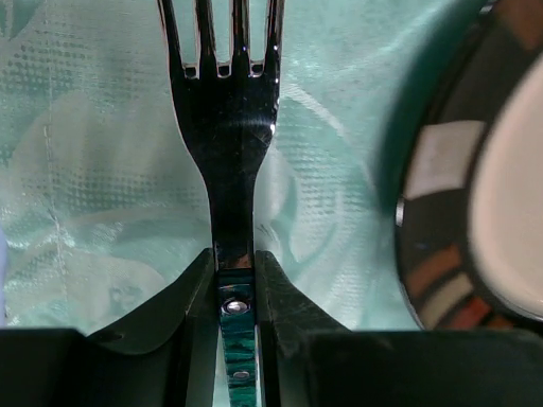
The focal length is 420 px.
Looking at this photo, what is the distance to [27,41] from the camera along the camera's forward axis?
121mm

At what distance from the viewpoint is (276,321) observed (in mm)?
82

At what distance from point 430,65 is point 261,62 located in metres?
0.061

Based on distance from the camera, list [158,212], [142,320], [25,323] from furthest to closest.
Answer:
[25,323], [158,212], [142,320]

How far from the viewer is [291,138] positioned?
0.137 metres

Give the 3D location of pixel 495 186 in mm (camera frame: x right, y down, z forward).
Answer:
(82, -6, 155)

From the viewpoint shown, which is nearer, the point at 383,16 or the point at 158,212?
the point at 383,16

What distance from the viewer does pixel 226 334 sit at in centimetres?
13.6

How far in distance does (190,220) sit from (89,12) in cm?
7.3

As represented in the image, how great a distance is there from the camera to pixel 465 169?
0.146 m

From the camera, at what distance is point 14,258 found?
157 millimetres

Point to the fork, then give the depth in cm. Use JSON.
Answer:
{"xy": [230, 111], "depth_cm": 10.4}

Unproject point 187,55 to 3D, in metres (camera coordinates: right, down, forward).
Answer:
(-0.021, -0.037, 0.104)

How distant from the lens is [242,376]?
153 millimetres

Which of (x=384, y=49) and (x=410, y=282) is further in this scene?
(x=410, y=282)

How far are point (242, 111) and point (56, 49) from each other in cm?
6.4

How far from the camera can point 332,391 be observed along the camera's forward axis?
0.102 ft

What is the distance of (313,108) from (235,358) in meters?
0.090
